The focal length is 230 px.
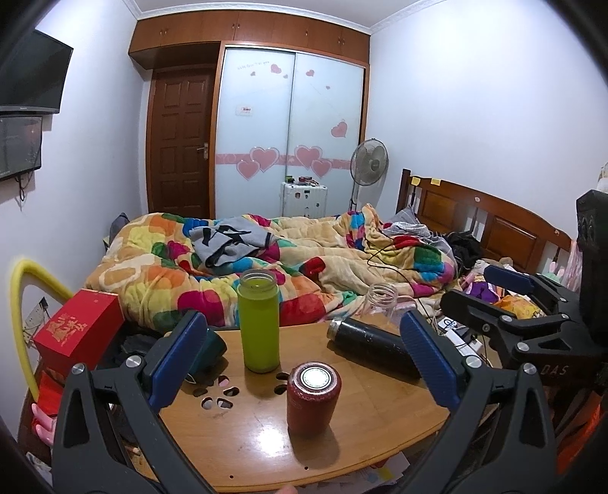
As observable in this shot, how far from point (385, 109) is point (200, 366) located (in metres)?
2.352

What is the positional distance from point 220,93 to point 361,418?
2.394 meters

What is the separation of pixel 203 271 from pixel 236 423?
0.666m

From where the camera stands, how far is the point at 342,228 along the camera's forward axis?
1.223 m

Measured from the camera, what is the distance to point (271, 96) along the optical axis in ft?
6.198

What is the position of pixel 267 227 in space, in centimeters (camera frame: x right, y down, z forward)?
(-20.7, -10.6, 128.5)

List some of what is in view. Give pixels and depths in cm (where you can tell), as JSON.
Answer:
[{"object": "red cup", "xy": [312, 403], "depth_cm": 20.4}, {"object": "red box", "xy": [77, 326]}, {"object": "round wooden table", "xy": [243, 448]}, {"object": "lime green bottle", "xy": [258, 321], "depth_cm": 32.1}, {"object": "dark teal cup", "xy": [209, 349], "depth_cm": 33.0}, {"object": "black flask", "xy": [374, 348], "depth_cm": 37.8}]

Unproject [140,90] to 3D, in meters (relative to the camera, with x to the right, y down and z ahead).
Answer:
(-1.905, -1.804, 1.736)

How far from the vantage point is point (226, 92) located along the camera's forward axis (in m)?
1.756

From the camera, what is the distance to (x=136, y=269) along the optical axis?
0.588 meters

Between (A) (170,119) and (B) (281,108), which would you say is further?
(A) (170,119)

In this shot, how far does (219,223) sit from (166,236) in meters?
0.277

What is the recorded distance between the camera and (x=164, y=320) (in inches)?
21.17

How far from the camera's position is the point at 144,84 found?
5.844 ft

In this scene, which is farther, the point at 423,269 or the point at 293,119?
the point at 293,119

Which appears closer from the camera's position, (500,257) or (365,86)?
(500,257)

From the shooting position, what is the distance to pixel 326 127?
7.020ft

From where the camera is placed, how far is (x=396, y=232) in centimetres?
99.8
